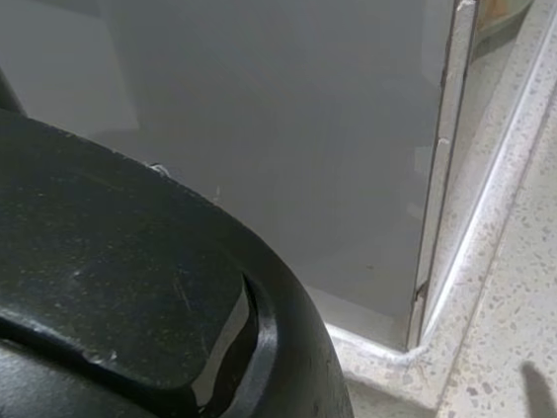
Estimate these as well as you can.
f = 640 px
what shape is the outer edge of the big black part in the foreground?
It's a smooth, rounded curve.
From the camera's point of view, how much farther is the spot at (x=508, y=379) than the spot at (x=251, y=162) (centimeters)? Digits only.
7.4
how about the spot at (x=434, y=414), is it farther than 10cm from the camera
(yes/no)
yes
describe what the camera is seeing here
A close view of a smooth grey panel with a pale edge strip standing next to a light speckled surface, with a scuffed black part filling the lower left.
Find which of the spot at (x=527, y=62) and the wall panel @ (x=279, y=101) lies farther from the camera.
spot at (x=527, y=62)
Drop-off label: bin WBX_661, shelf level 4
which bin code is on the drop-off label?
WBX_661
